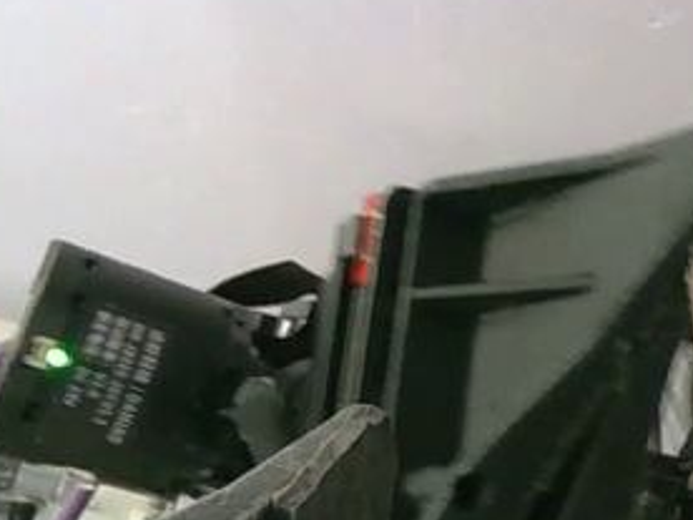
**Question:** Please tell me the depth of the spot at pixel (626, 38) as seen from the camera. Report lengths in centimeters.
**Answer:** 79.6 cm

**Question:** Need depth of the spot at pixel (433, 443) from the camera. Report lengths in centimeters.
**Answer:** 22.4 cm

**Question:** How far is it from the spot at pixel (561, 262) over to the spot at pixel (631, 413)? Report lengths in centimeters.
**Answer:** 3.2 cm

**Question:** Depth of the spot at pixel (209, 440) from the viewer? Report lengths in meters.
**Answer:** 0.294 m

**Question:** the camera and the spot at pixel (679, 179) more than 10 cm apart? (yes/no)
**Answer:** yes

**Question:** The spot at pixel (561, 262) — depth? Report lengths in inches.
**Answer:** 8.1 in

